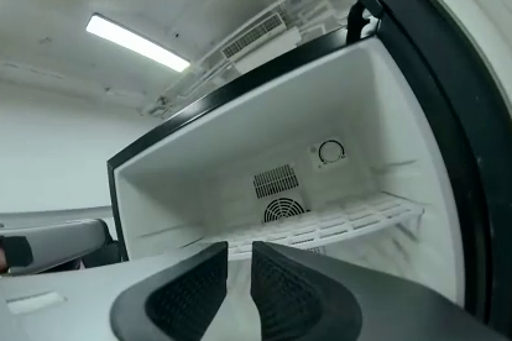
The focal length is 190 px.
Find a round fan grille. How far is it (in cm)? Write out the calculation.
Pixel: (283, 208)
Edge pixels: (265, 212), (299, 204)
Apparent span = √((299 − 265)² + (212 − 204)²) = 35 px
Physical span ≈ 6.8 cm
Depth = focal length × physical span / apparent span = 190 × 6.8 / 35 = 36.9 cm
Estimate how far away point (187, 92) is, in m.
3.172
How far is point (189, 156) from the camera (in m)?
0.280
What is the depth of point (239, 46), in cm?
227.5
